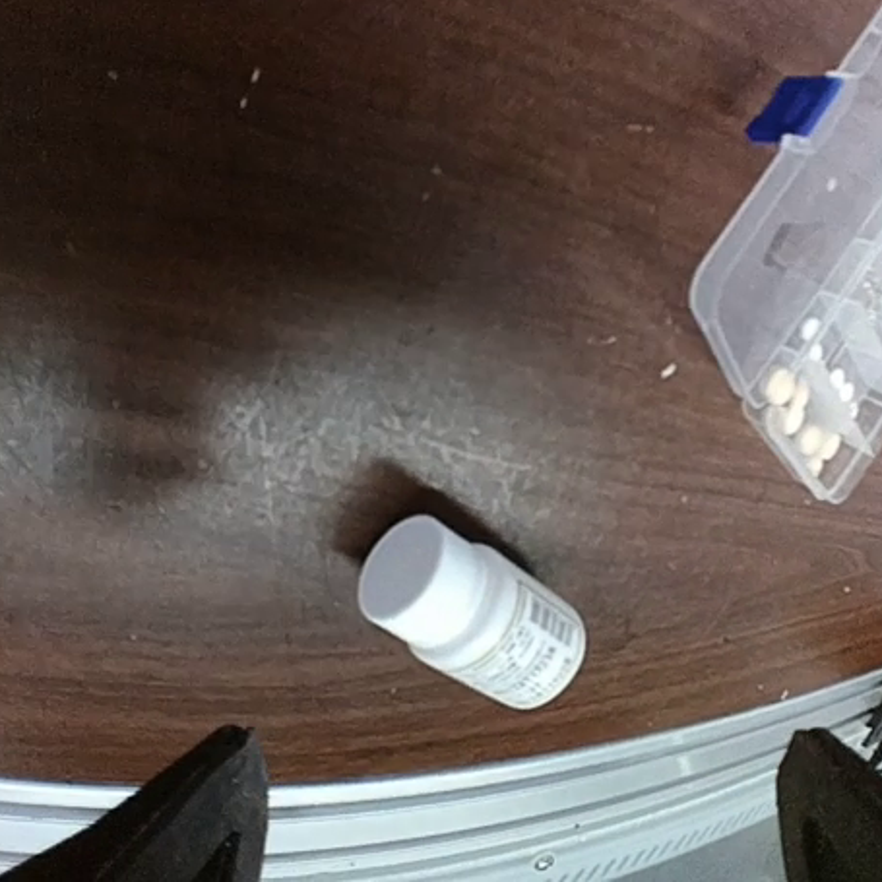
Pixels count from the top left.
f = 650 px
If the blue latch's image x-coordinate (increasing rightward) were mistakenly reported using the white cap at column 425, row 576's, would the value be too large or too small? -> Too small
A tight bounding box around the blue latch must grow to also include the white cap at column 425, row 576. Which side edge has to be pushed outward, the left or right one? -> Left
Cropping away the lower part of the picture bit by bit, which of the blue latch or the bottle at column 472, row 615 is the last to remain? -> The blue latch
